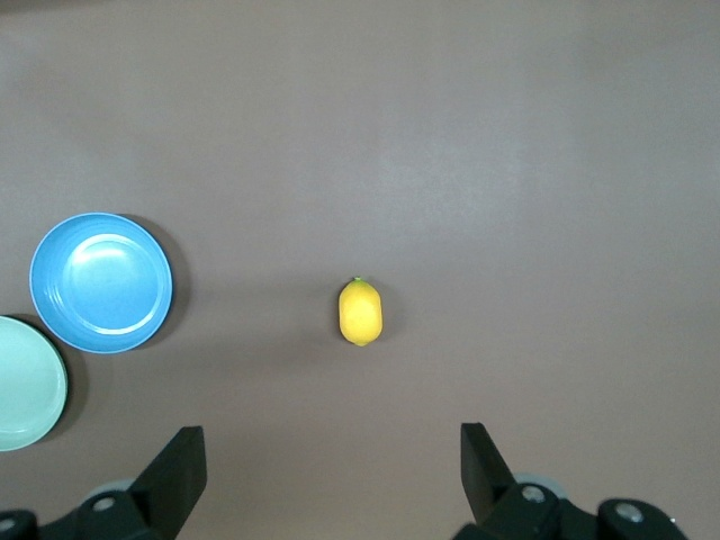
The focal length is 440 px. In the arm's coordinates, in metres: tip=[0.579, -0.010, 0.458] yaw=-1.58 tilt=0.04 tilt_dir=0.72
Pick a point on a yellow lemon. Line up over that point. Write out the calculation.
Yellow lemon: at (361, 312)
Going straight down, the gripper lands at: (359, 290)
Offset right in the image ≈ 0.003 m
Offset up in the image ≈ -0.026 m
Image right, in the arm's axes = (cos(yaw), sin(yaw)) = (cos(-1.58), sin(-1.58)) = (-0.009, -1.000)
Image up, in the arm's axes = (-sin(yaw), cos(yaw)) = (1.000, -0.009)
Move = offset right × image right + offset up × image up = 0.003 × (-0.009, -1.000) + (-0.026) × (1.000, -0.009) = (-0.026, -0.003) m
New position = tip + move = (0.579, -0.010) + (-0.026, -0.003) = (0.553, -0.013) m
Distance to move = √((-0.026)² + (-0.003)²) = 0.026 m
Lined up already (within 0.02 m)? 0.026 ≥ 0.02, so no
